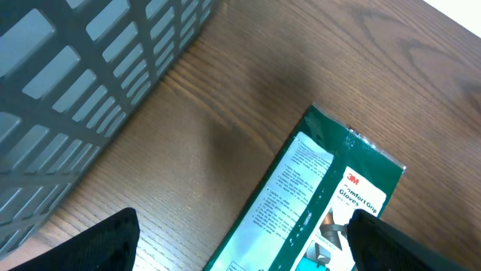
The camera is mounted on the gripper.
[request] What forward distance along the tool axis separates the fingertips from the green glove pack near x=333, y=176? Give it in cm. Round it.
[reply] roughly 16 cm
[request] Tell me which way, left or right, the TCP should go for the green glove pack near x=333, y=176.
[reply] right
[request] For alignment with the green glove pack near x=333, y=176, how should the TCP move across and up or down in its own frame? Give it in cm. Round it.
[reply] right 10 cm, then down 9 cm
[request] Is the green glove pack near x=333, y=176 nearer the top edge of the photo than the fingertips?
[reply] yes
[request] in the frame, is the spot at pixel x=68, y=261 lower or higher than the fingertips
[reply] lower
